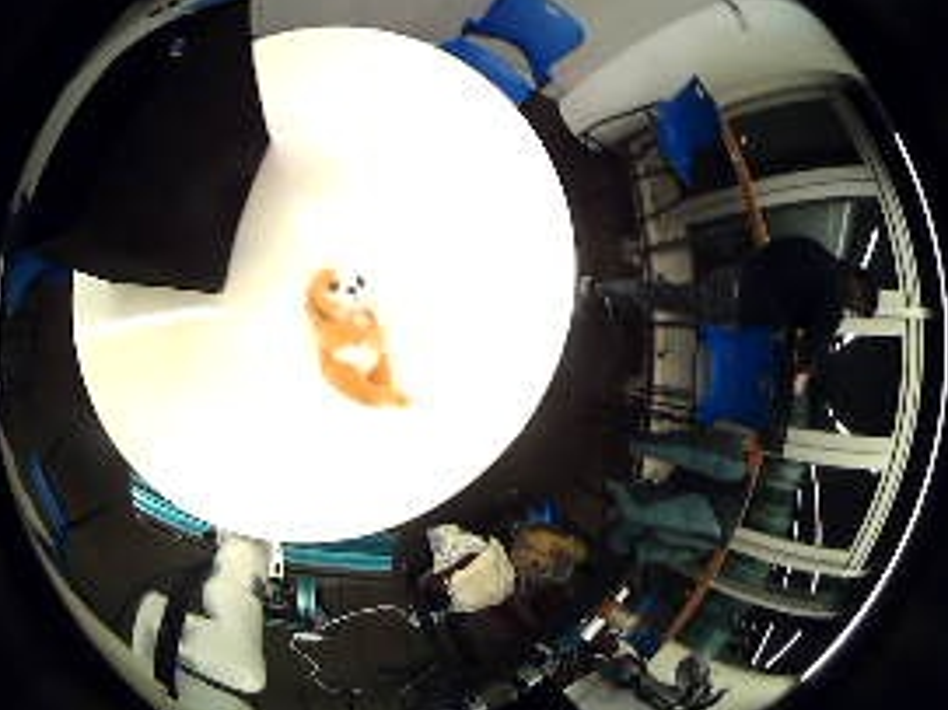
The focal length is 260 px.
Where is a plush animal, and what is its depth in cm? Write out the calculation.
Position in the image: (355, 358)
Endpoints: (319, 353), (381, 330)
Size in pixels = sqrt((381 - 319)^2 + (353 - 330)^2) = 66 px
Physical size: about 8.7 cm
Distance from the camera = focal length * physical size / size in pixels = 260 * 8.7 / 66 = 34.3 cm
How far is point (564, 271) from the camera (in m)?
0.545
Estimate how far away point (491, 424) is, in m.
0.474
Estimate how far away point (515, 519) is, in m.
1.179
